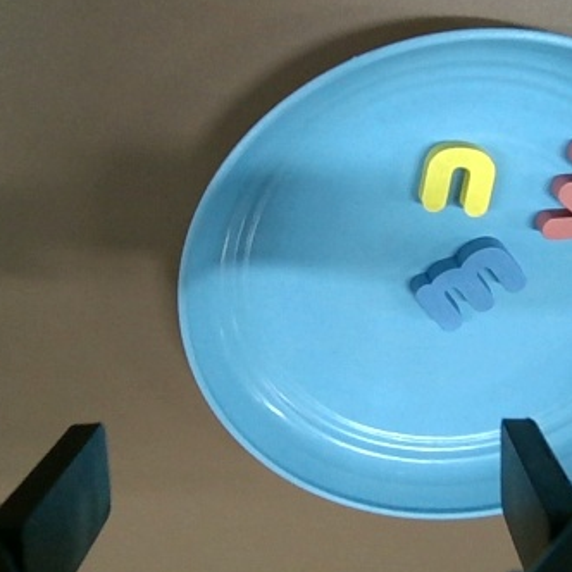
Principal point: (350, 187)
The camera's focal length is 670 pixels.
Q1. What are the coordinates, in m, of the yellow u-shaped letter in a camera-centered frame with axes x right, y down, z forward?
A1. (0.034, -0.010, 0.219)

